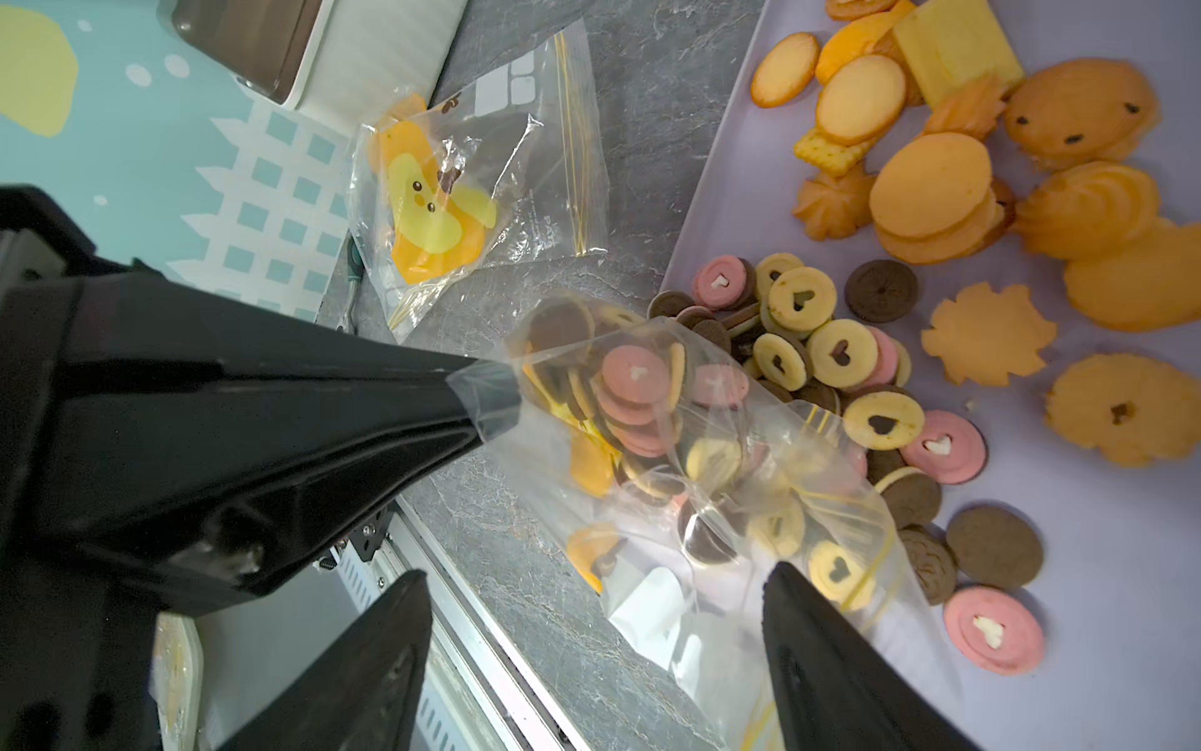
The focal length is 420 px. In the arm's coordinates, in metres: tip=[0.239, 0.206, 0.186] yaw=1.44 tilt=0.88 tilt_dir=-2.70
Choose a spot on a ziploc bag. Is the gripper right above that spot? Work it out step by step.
Ziploc bag: at (477, 178)
Where the gripper would land: (764, 527)
Gap right in the picture ≈ -0.196 m
Gap up in the picture ≈ 0.253 m
Picture right, in the arm's axes = (cos(yaw), sin(yaw)) = (cos(1.44), sin(1.44)) = (0.130, 0.991)
Picture up, in the arm's axes = (-sin(yaw), cos(yaw)) = (-0.991, 0.130)
Move = gap right · picture right + gap up · picture up = -0.196 · (0.130, 0.991) + 0.253 · (-0.991, 0.130) = (-0.276, -0.161) m
Goal = tip + move = (0.239, 0.206) + (-0.276, -0.161) = (-0.037, 0.045) m
Distance to move = √((-0.276)² + (-0.161)²) = 0.320 m
Lined up (within 0.02 m)? 0.320 ≥ 0.02, so no
